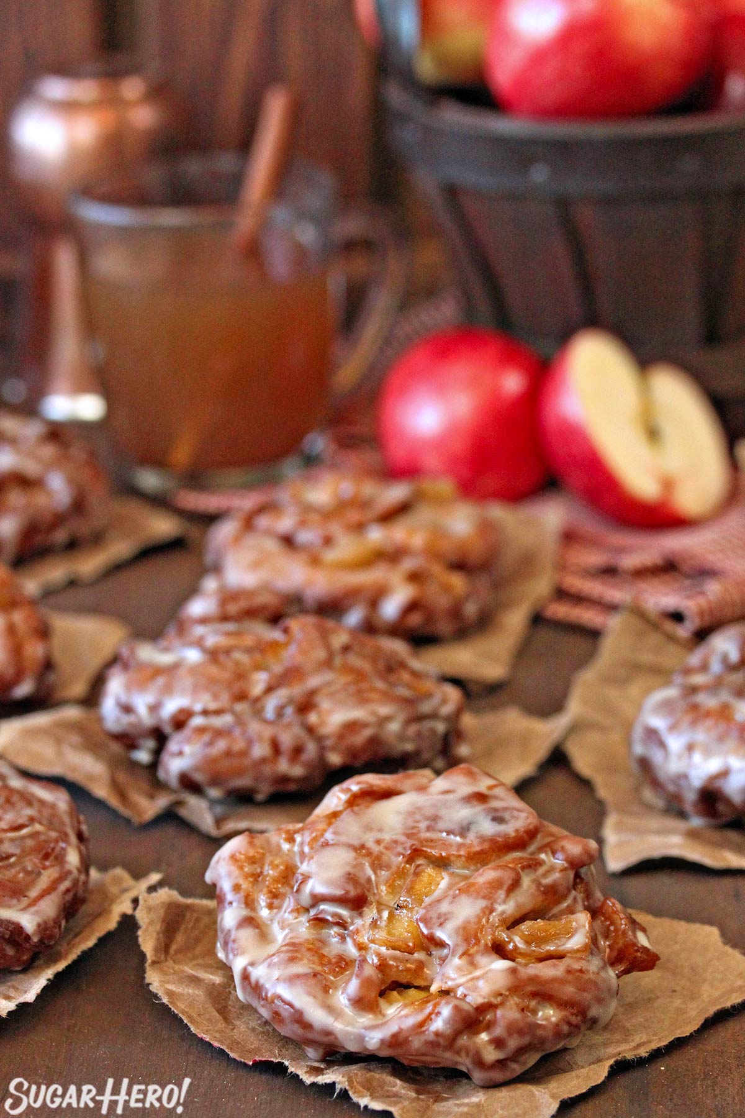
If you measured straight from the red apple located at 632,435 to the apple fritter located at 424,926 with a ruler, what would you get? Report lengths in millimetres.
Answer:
247 millimetres
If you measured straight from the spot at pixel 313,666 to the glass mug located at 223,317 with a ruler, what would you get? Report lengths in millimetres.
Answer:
172 millimetres
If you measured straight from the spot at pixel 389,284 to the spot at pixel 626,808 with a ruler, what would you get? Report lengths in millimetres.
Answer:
271 millimetres
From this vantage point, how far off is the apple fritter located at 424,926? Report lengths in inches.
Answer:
The apple fritter located at 424,926 sits about 19.6 inches away.
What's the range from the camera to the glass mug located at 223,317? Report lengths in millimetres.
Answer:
I'd estimate 709 millimetres.
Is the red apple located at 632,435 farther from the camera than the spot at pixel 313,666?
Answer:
Yes.
